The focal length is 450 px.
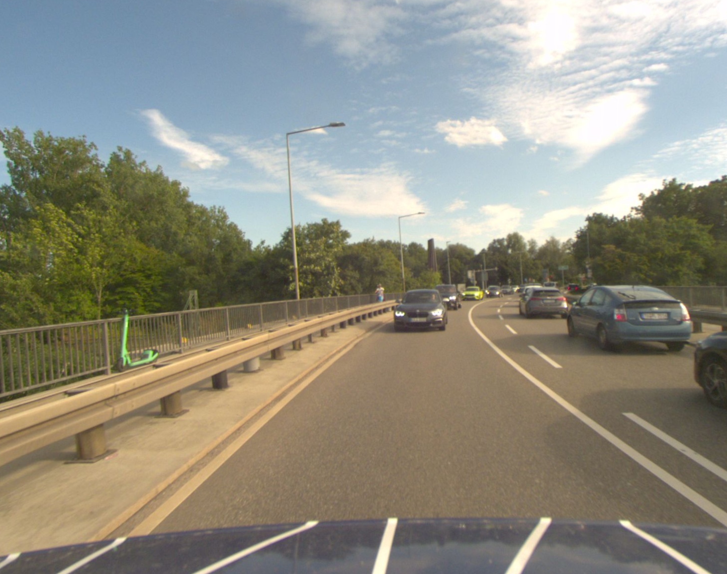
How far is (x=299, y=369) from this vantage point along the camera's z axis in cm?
897

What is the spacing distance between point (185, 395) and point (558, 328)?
556 inches

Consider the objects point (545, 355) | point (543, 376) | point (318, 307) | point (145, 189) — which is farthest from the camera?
point (145, 189)

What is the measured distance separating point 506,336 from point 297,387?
8.59 m

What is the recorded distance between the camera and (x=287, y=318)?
59.4ft

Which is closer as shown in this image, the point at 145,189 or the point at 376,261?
the point at 376,261

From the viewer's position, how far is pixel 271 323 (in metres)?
16.5

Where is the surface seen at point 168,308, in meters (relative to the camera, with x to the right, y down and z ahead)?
(-21.08, 2.44, 50.97)

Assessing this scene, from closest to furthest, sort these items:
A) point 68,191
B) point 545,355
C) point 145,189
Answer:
point 545,355 → point 68,191 → point 145,189

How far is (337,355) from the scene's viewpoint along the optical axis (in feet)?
36.0

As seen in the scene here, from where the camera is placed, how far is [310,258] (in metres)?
42.4

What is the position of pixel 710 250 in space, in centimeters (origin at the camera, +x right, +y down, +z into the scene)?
(4236, -442, 5252)

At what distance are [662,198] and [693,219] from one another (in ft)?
50.4

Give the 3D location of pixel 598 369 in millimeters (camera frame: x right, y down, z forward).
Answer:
(4565, 1591, 8461)

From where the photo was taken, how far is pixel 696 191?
212 feet

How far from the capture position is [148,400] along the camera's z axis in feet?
14.5

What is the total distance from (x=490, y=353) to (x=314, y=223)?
4142 cm

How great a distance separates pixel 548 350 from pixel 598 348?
1300 millimetres

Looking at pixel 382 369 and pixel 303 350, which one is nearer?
pixel 382 369

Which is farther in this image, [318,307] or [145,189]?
[145,189]

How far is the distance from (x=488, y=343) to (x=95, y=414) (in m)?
10.4

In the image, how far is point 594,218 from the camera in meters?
73.5

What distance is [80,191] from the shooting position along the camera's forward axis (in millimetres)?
62181
